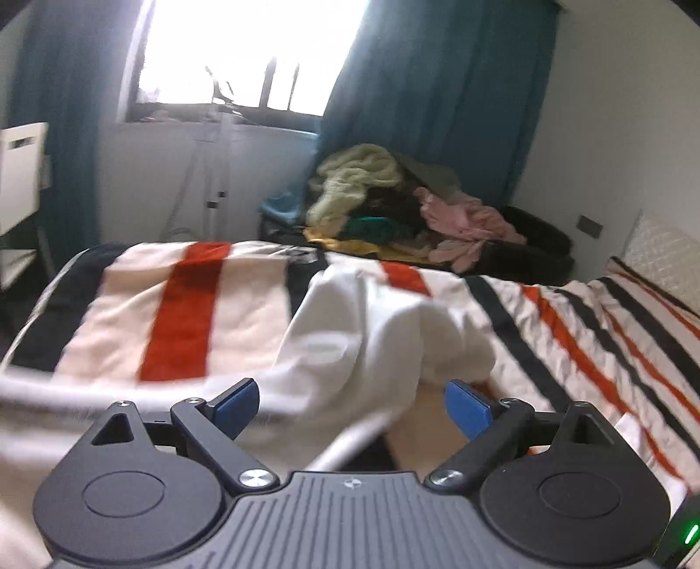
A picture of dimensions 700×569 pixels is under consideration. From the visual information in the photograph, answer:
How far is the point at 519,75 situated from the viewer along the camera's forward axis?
151.2 centimetres

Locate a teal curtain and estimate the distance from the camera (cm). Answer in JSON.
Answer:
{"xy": [438, 96], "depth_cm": 150.0}

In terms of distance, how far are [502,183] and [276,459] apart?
221.2 cm

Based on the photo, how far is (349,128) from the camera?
1.451m

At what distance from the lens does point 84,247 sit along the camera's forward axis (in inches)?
50.75

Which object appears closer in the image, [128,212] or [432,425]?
[432,425]

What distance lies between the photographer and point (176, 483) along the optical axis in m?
0.052

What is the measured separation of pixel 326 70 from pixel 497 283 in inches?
57.54

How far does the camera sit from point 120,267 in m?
0.430

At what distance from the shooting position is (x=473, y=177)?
1849 millimetres

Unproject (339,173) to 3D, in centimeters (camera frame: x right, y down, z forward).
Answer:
(-6.6, -57.9, 135.6)

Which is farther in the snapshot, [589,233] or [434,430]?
[589,233]

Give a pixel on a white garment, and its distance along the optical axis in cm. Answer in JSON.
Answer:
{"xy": [372, 333], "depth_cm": 37.0}

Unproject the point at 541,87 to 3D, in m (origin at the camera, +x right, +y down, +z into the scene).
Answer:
(1.281, -1.491, 1.581)

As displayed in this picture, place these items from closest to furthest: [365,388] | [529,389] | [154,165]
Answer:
[365,388] < [529,389] < [154,165]

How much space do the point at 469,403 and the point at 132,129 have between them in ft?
6.041

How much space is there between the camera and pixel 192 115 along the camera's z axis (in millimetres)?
1303

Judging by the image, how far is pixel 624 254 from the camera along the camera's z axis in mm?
1193

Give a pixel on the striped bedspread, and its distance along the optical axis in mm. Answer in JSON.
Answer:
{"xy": [184, 315], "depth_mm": 420}

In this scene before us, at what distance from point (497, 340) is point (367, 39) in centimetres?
153.2
